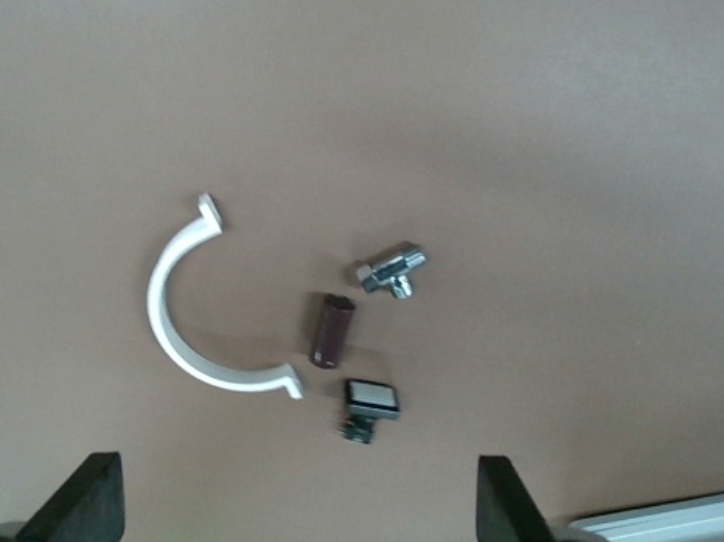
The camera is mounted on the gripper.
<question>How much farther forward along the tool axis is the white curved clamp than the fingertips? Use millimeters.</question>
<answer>328 millimeters</answer>
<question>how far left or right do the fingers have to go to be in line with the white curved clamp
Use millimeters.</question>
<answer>left by 96 millimeters</answer>
